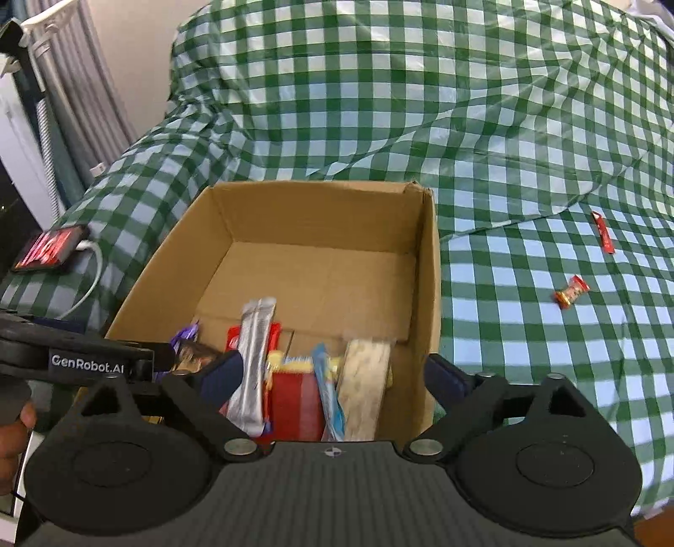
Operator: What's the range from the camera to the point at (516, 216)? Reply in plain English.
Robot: It's 44.8 cm away.
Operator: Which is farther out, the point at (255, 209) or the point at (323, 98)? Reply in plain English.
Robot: The point at (323, 98) is further away.
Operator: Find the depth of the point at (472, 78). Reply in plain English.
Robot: That's 44.3 cm.
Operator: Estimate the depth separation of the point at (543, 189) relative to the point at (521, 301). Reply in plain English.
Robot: Depth difference is 9.0 cm.
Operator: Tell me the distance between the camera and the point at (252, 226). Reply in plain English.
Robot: Approximately 42.0 cm.
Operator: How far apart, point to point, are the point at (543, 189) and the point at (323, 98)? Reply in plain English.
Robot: roughly 43.4 cm
